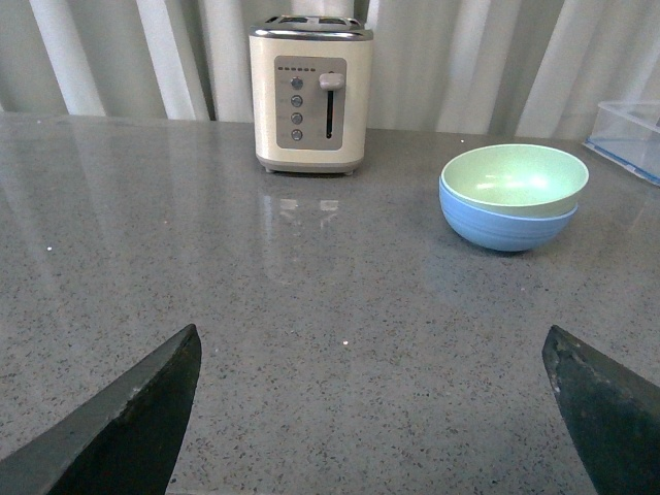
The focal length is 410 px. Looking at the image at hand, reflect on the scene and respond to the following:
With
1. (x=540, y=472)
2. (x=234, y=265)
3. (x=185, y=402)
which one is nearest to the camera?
(x=185, y=402)

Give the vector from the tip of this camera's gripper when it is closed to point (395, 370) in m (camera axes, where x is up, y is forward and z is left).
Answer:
(-0.059, 0.182, -0.036)

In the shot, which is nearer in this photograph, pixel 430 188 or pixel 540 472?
pixel 540 472

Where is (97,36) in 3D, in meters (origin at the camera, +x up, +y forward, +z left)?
(0.384, 0.720, 0.411)

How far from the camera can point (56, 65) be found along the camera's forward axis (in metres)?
0.733

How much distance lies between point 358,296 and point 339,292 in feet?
0.054

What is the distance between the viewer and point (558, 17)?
2.196 feet

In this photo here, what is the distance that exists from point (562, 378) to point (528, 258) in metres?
0.353

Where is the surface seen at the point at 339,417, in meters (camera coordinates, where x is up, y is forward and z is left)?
(-0.100, 0.251, -0.006)

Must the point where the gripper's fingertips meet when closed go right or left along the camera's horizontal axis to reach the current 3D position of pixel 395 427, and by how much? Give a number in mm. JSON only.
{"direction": "right", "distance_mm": 31}

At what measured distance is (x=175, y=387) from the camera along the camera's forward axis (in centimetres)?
8.5

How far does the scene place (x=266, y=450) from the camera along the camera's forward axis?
0.231 meters

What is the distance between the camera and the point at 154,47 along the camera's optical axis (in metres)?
0.717

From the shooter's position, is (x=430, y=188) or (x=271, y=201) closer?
(x=271, y=201)

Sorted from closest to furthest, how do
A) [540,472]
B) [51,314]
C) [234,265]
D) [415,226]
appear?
[540,472]
[51,314]
[234,265]
[415,226]

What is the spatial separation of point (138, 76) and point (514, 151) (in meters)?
0.676

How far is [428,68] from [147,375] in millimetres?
773

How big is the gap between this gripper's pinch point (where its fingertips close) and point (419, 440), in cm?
16.9

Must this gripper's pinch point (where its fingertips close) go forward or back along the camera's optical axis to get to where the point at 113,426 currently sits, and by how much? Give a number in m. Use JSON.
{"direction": "back", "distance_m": 0.035}

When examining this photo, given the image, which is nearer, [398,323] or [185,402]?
[185,402]

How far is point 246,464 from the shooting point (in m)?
0.223

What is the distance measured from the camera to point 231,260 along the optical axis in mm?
390

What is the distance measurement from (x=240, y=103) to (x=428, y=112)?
1.151 feet

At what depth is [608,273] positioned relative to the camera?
39.5 cm

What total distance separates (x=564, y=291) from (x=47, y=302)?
441 mm

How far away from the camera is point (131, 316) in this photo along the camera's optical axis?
0.319 m

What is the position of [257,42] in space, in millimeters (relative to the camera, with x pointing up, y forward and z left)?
(243, 471, 84)
